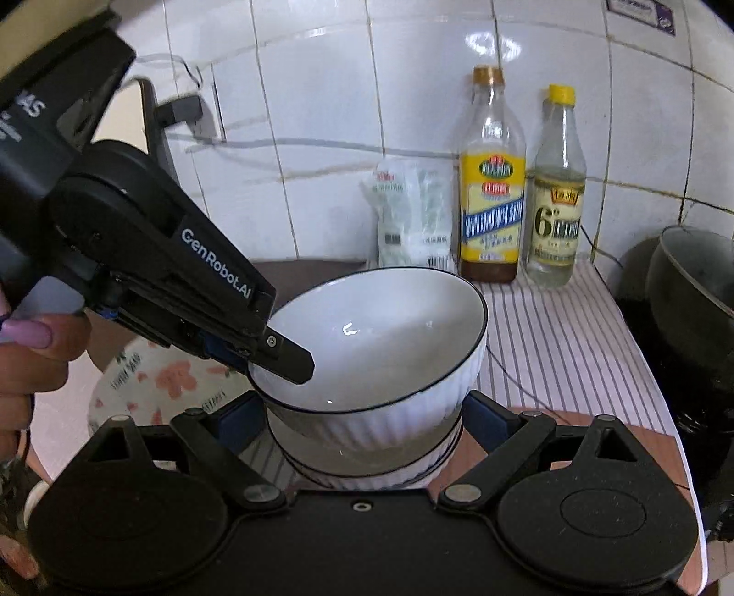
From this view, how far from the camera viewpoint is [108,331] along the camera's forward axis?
0.407 m

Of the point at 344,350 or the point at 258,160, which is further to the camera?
the point at 258,160

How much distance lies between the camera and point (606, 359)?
0.259 metres

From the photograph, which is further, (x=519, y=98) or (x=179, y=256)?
(x=519, y=98)

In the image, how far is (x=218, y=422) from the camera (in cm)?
9.5

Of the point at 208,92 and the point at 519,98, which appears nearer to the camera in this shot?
the point at 519,98

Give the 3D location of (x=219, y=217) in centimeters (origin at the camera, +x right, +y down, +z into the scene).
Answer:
(-22.4, -15.5, 49.2)

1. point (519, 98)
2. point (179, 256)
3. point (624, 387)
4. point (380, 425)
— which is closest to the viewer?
point (179, 256)

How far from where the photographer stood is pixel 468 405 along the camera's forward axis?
4.76 inches

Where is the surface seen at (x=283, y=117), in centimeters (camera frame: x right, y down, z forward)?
(-10.0, -25.6, 38.0)

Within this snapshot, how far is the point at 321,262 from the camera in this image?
0.469m

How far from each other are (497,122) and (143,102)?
49.1 cm

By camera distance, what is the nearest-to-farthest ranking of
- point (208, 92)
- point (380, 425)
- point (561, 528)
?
point (561, 528), point (380, 425), point (208, 92)

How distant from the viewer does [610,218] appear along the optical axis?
349 millimetres

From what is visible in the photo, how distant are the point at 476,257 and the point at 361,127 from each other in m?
0.210

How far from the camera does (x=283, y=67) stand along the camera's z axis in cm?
33.7

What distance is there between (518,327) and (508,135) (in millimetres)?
198

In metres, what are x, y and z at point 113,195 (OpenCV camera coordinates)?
(-0.061, -0.029, 0.064)

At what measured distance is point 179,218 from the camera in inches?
3.22

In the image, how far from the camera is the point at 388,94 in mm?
339

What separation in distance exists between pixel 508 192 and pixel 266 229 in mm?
344

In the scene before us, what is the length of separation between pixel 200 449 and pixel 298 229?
1.451 feet

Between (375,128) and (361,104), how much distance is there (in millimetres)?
35
